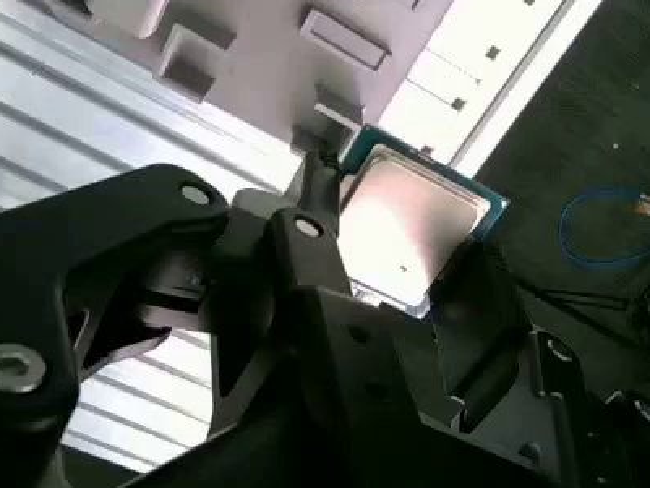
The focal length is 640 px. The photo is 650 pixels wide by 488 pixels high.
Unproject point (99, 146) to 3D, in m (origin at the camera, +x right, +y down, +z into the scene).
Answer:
(-0.158, -0.068, 0.461)

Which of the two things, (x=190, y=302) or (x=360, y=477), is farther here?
(x=190, y=302)

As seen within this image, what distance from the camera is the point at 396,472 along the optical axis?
69mm

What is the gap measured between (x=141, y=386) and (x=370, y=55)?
1.140 feet

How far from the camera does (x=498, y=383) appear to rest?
0.125 meters

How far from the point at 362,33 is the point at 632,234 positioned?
1.228m

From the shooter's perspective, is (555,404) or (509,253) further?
(509,253)

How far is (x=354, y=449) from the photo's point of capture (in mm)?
69

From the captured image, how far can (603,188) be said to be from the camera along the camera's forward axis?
1375mm

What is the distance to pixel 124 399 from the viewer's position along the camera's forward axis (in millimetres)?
575

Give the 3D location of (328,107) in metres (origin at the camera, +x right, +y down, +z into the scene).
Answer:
(0.002, -0.083, 0.396)

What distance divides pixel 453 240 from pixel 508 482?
0.071m

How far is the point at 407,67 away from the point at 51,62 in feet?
0.770

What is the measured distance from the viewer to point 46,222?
0.087 metres

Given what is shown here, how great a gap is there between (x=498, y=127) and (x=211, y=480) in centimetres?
41.3

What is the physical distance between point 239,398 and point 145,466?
57.2 centimetres

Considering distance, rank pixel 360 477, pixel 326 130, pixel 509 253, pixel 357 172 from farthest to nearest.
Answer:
1. pixel 509 253
2. pixel 326 130
3. pixel 357 172
4. pixel 360 477

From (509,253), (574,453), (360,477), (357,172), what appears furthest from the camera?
(509,253)

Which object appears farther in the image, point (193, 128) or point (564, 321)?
point (564, 321)

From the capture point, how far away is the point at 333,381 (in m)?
0.079

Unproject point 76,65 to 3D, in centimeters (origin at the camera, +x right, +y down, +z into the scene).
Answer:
(-16.3, -11.7, 43.3)

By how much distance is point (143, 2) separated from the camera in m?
0.272

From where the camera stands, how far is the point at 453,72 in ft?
1.401
